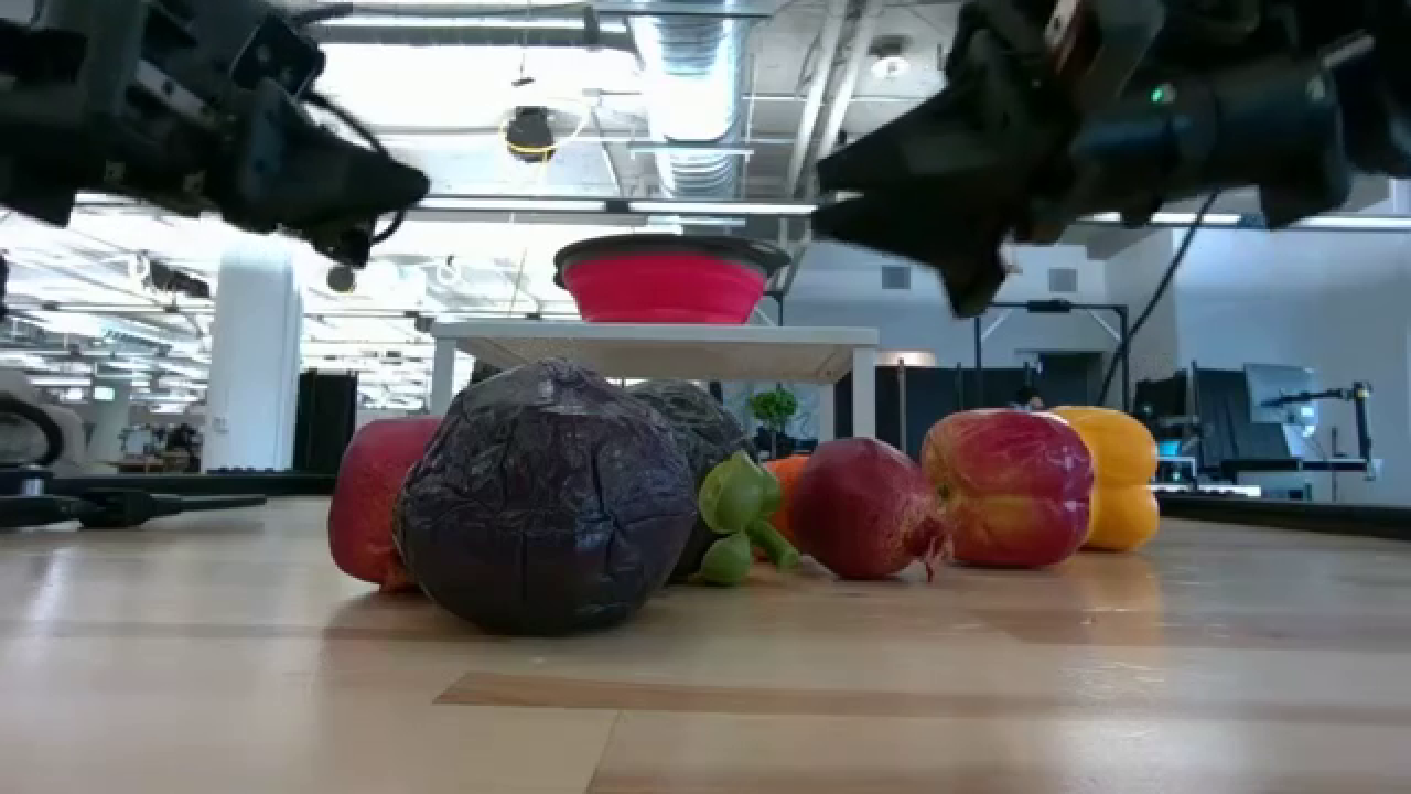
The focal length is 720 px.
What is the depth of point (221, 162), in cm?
34.0
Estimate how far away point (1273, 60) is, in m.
0.284
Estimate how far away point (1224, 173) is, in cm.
29.1
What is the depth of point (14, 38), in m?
0.361
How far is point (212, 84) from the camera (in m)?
0.341
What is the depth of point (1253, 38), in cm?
31.0
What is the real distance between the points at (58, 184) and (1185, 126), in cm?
53.0
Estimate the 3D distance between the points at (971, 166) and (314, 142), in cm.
30.0
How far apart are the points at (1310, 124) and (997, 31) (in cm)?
12.6
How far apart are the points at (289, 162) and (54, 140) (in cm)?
11.5
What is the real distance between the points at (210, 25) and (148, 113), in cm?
7.5
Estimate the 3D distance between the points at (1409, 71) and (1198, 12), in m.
0.083
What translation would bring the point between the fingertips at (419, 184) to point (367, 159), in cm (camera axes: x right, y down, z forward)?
-2.2, -0.9, -0.9
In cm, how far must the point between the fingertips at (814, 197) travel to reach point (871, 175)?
3.1
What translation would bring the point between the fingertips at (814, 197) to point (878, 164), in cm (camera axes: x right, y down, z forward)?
2.1, -0.6, -2.5
